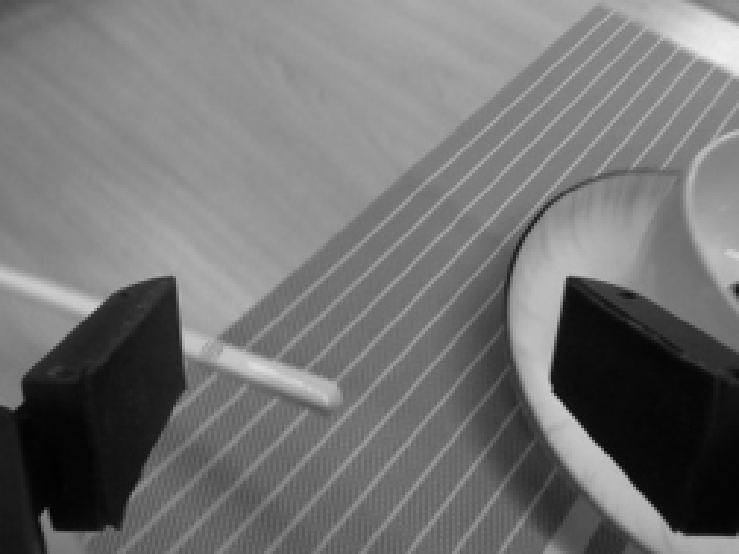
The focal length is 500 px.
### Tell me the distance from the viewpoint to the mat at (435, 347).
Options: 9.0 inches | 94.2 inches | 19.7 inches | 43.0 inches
9.0 inches

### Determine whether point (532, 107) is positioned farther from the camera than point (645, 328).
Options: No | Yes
Yes

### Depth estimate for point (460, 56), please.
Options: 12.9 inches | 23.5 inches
12.9 inches

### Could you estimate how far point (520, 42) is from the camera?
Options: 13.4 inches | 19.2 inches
13.4 inches

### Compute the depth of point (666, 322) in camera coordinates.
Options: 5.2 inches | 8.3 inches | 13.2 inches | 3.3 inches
3.3 inches

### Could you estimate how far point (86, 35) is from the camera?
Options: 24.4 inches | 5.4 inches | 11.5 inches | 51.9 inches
11.5 inches

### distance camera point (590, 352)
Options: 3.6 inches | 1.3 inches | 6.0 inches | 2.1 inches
3.6 inches

